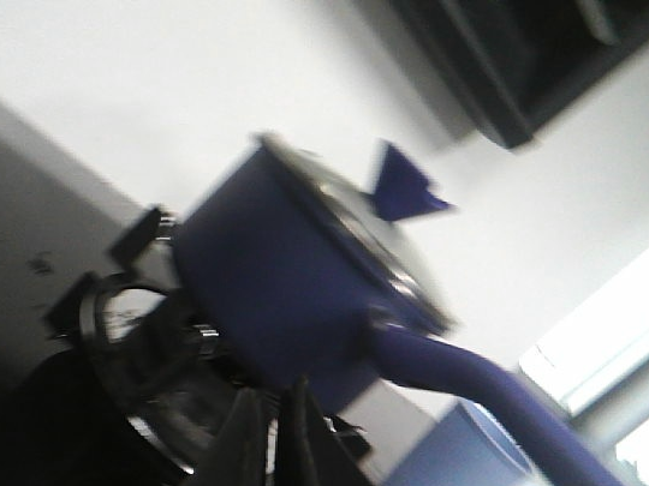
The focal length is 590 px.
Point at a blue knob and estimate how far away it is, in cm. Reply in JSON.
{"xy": [404, 190], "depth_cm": 33.9}
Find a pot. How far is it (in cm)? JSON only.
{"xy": [289, 289], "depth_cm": 29.4}
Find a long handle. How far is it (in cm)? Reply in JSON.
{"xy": [490, 390], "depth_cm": 23.3}
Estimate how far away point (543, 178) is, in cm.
73.1
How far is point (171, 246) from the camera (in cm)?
33.4
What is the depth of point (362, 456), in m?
0.348
